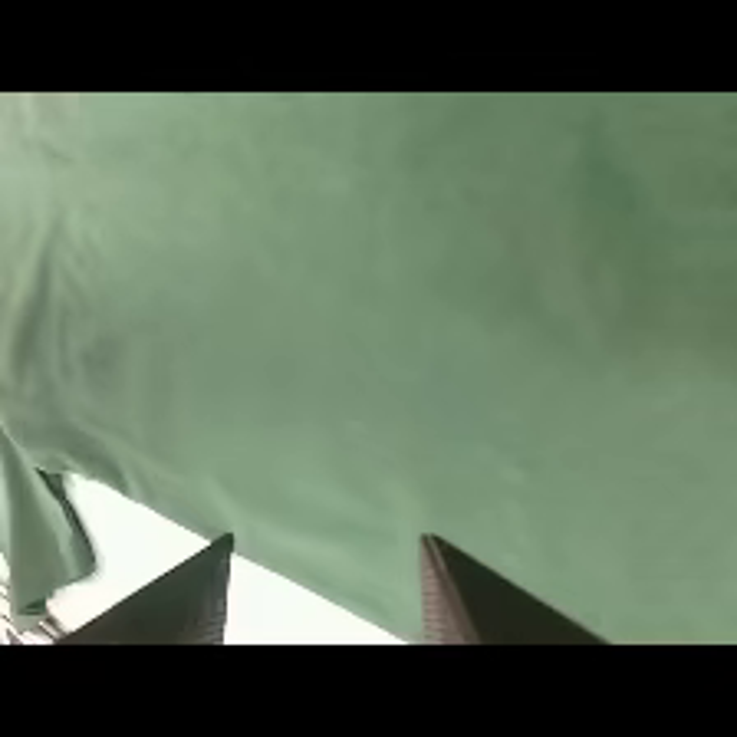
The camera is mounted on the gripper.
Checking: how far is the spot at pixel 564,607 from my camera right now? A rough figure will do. 228 mm, roughly.
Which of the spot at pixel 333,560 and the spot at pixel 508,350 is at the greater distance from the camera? That would be the spot at pixel 333,560.
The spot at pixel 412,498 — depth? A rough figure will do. I'd say 260 mm.
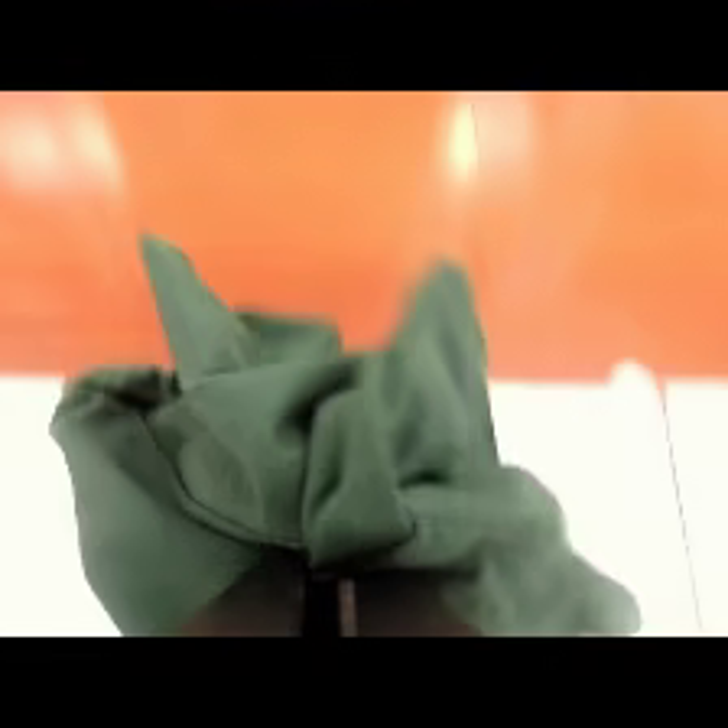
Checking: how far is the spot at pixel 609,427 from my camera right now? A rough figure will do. 594 mm, roughly.
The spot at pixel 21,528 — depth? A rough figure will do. I'd say 560 mm.
